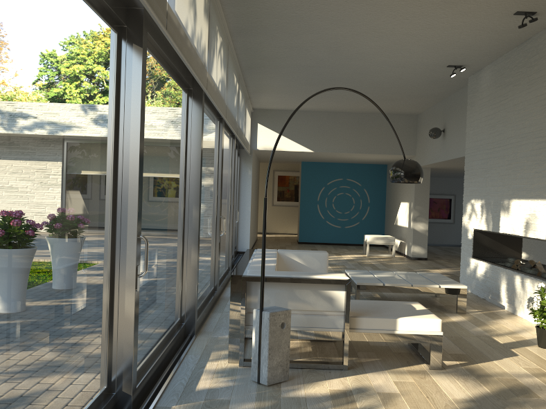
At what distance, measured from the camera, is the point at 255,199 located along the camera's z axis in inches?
597

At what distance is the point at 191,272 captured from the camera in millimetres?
5239

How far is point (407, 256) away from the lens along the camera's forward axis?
13.3m

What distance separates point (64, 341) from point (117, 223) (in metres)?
0.86

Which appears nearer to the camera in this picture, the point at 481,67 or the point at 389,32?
the point at 389,32

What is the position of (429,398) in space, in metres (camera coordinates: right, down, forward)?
(0.97, 1.20, 3.76)

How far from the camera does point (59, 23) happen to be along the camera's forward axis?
2.48m

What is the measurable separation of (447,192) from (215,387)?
575 inches

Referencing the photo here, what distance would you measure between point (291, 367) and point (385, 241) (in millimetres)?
9356

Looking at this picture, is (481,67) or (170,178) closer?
(170,178)

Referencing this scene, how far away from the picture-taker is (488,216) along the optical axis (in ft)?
25.6

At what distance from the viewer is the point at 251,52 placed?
25.9 feet

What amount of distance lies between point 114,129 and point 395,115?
10240 millimetres

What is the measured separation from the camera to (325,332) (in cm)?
442

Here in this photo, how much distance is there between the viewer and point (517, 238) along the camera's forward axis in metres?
8.38

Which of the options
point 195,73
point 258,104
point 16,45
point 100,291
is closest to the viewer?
point 16,45

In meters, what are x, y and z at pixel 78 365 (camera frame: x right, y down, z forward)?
(-0.90, 0.75, 2.85)

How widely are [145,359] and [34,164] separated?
1981 millimetres

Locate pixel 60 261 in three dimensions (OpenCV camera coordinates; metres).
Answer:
(-0.88, 0.24, 2.57)

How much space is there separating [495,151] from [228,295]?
3.77 meters

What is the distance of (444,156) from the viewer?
10606 millimetres

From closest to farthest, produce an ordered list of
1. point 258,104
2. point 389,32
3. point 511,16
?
point 511,16, point 389,32, point 258,104

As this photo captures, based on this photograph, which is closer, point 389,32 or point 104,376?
point 104,376
